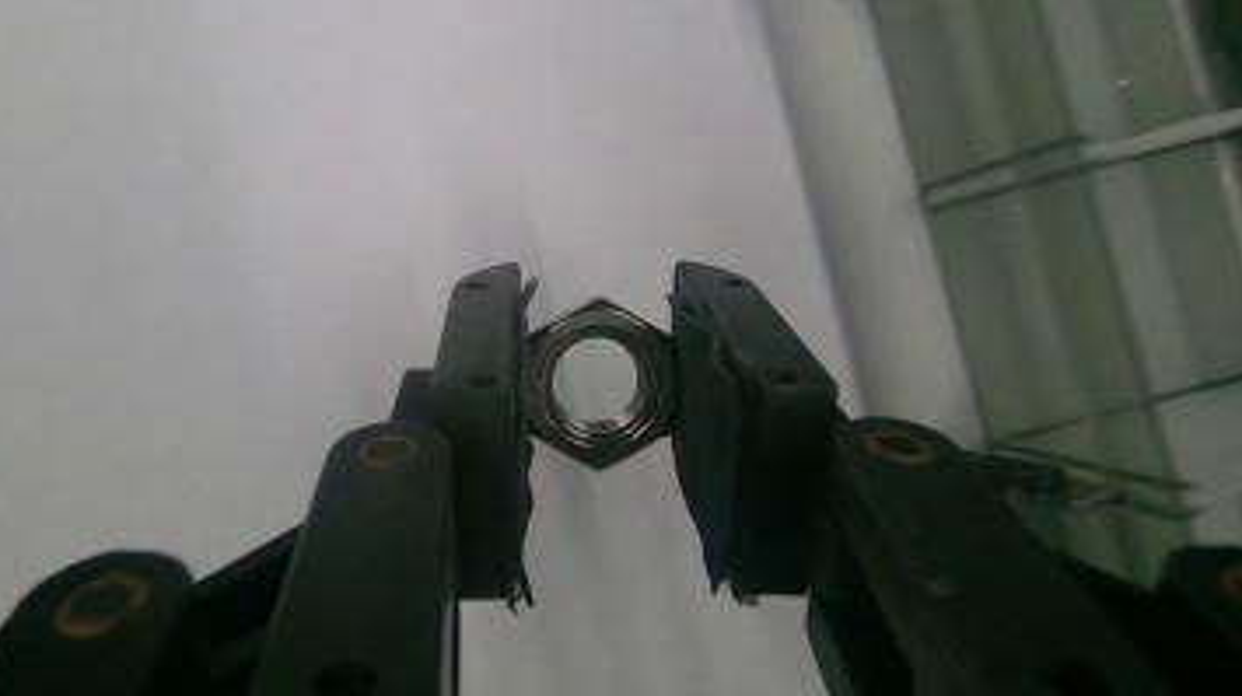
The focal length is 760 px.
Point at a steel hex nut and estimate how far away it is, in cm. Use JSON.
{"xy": [600, 442], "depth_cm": 8.8}
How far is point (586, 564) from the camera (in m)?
0.140
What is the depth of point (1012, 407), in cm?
13.3
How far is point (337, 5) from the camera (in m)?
0.143
